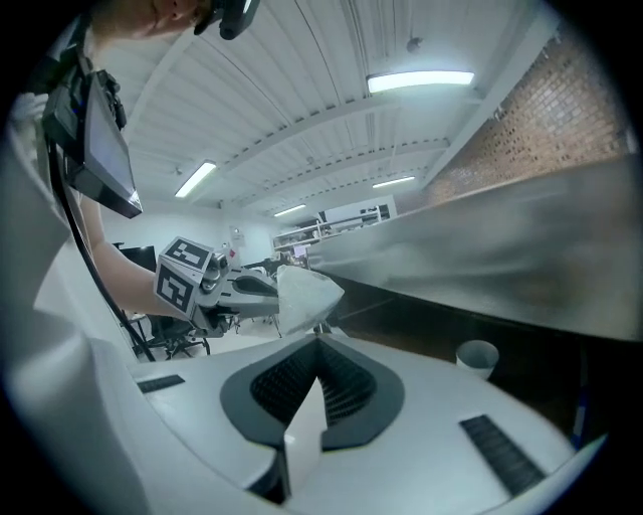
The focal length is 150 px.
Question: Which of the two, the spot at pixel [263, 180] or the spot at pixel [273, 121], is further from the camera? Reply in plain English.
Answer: Checking the spot at pixel [263, 180] against the spot at pixel [273, 121], the farther from the camera turns out to be the spot at pixel [263, 180].

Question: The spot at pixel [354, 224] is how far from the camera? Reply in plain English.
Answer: The spot at pixel [354, 224] lies at roughly 3.70m from the camera.

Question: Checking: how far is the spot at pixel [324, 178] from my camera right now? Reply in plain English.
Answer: The distance between the lens and the spot at pixel [324, 178] is 3.41m.

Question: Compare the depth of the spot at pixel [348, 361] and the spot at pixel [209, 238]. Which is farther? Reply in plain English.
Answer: In terms of distance to the camera, between the spot at pixel [348, 361] and the spot at pixel [209, 238] the larger belongs to the spot at pixel [209, 238].

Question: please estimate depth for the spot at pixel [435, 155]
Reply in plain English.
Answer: As far as I can tell, the spot at pixel [435, 155] is 2.55m from the camera.

